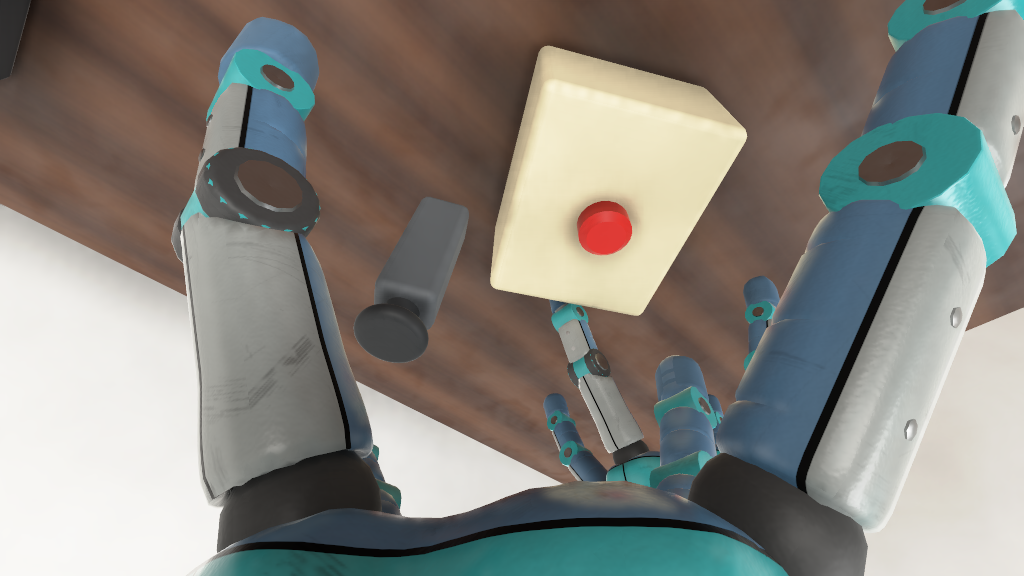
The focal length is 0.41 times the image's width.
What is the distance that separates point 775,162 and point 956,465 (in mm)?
1407

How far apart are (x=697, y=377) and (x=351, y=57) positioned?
0.196 m

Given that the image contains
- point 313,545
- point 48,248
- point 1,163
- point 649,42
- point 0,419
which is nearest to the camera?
point 313,545

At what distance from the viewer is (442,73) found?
0.202m

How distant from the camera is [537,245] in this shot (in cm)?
19.7

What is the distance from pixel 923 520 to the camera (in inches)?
43.12

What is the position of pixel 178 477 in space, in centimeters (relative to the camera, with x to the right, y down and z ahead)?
(-27.5, 15.7, 36.5)

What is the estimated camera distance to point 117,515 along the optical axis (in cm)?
32.8

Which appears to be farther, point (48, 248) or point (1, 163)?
point (48, 248)

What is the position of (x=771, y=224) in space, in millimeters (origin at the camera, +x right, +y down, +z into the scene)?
(147, -36, 251)

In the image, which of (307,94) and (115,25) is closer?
(307,94)

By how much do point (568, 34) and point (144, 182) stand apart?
0.238 m

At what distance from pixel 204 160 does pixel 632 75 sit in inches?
6.67

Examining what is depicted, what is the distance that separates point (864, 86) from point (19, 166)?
429mm

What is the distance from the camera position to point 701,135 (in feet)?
0.534

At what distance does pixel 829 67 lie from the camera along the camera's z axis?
0.197 m

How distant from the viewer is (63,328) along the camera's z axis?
1.201 feet

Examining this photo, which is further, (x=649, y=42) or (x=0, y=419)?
(x=0, y=419)

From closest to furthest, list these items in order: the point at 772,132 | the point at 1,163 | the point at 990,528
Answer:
the point at 772,132 < the point at 1,163 < the point at 990,528

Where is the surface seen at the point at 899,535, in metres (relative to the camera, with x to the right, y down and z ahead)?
(0.975, 0.623, 1.112)

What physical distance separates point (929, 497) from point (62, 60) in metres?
1.671

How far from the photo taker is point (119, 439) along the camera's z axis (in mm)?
352

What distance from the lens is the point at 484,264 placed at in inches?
10.81
